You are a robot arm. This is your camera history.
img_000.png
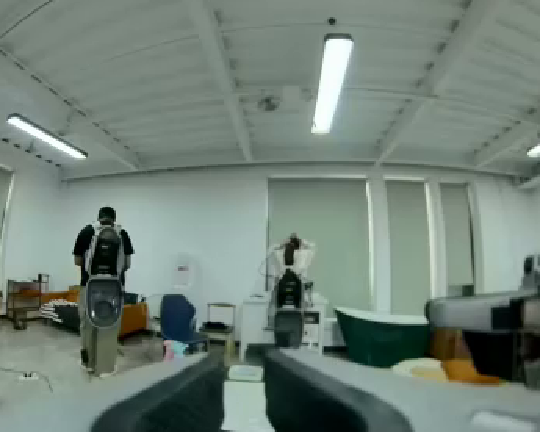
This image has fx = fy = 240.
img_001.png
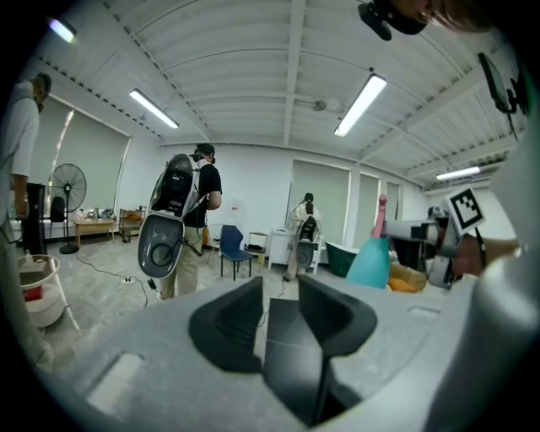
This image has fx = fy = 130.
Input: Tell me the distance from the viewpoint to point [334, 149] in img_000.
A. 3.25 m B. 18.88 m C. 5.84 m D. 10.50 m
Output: A
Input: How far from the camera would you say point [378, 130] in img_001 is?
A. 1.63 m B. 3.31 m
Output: A
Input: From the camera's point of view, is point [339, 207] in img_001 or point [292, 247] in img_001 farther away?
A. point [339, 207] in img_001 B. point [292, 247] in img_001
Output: A
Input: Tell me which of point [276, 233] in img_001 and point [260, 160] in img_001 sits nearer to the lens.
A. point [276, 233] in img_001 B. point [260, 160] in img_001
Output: A
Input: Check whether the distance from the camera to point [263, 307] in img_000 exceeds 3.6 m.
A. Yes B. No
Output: B
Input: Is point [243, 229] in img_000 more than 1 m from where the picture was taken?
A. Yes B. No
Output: A
